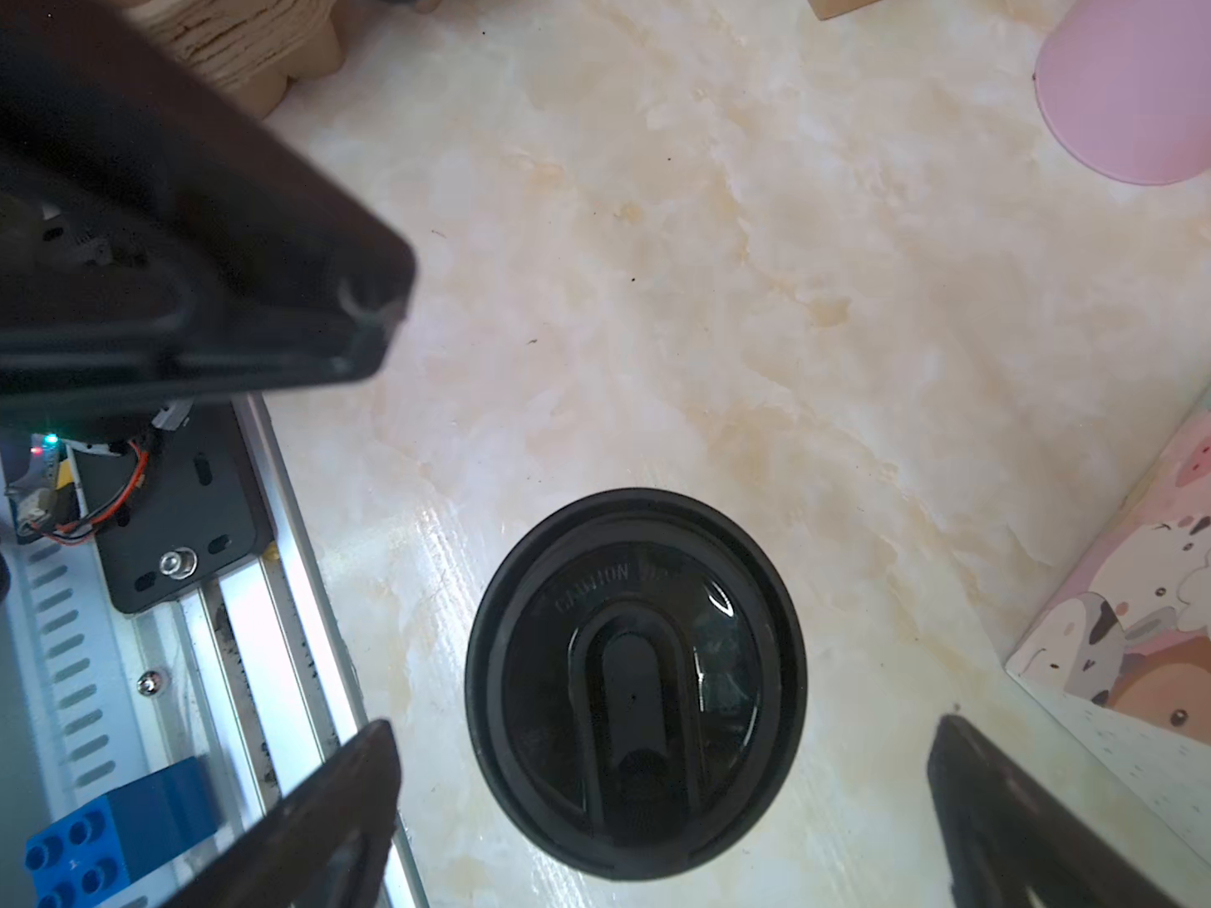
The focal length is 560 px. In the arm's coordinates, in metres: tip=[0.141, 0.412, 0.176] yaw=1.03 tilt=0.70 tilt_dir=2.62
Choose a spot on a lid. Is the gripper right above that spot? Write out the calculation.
Lid: at (634, 655)
Spot straight below the gripper: (660, 699)
Error right in the image ~ -0.006 m
Error up in the image ~ 0.008 m
Image right, in the arm's axes = (cos(yaw), sin(yaw)) = (cos(1.03), sin(1.03)) = (0.515, 0.857)
Image up, in the arm's axes = (-sin(yaw), cos(yaw)) = (-0.857, 0.515)
Move = error right * image right + error up * image up = -0.006 * (0.515, 0.857) + 0.008 * (-0.857, 0.515) = (-0.010, -0.001) m
Goal = tip + move = (0.141, 0.412) + (-0.010, -0.001) = (0.131, 0.411) m
Distance to move = sqrt((-0.010)**2 + (-0.001)**2) = 0.010 m
Lined up (within 0.02 m)? 0.010 < 0.02, so yes
